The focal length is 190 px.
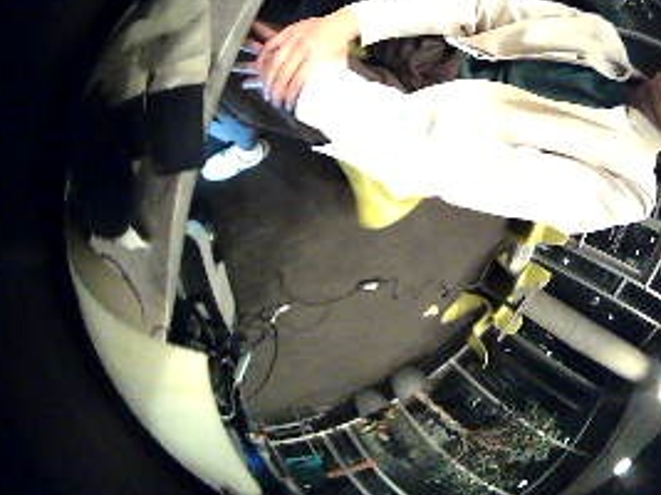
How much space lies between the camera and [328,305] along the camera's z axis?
1311mm

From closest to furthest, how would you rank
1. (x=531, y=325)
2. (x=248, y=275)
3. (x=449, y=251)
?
1. (x=248, y=275)
2. (x=449, y=251)
3. (x=531, y=325)

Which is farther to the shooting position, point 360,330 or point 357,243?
point 360,330

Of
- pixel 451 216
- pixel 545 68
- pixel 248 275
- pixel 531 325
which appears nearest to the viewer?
pixel 545 68

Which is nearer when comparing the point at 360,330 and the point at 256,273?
the point at 256,273

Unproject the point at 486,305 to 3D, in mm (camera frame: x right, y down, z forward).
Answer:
(1890, 883, 1833)

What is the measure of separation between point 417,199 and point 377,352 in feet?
6.307

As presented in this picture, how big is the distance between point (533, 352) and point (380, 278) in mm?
3775

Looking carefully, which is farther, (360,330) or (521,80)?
(360,330)

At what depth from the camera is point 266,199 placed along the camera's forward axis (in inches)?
34.29

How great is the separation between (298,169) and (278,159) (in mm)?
100

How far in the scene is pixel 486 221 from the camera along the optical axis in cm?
141.6

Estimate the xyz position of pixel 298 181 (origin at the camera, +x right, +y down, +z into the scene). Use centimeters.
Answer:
(-16.2, -29.6, 86.2)

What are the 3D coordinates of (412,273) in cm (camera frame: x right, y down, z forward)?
(63.1, 22.9, 140.4)

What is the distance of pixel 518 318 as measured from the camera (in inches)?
74.52

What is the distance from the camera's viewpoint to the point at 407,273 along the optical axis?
1.381 meters

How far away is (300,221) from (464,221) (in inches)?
52.12

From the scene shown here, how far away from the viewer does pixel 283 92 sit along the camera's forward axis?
0.210m

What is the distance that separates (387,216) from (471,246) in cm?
158.4

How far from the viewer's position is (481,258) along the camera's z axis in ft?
5.649

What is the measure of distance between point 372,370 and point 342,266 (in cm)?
173.5

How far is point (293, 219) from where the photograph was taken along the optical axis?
948 mm

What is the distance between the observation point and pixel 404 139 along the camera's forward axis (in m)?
0.177
